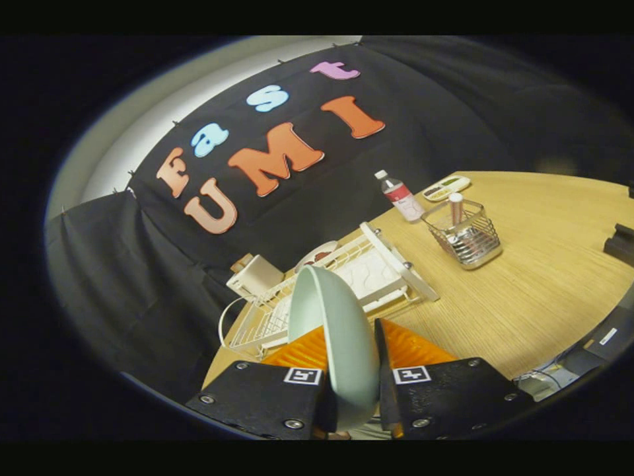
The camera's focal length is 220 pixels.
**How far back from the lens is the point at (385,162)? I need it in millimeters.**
It's 783 mm away.

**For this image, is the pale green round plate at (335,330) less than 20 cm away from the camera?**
Yes.

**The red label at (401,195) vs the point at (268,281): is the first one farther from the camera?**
No.

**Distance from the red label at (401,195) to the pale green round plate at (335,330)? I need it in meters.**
0.49 m

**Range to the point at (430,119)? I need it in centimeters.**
Looks like 67 cm.

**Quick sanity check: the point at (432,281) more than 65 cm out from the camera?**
No.

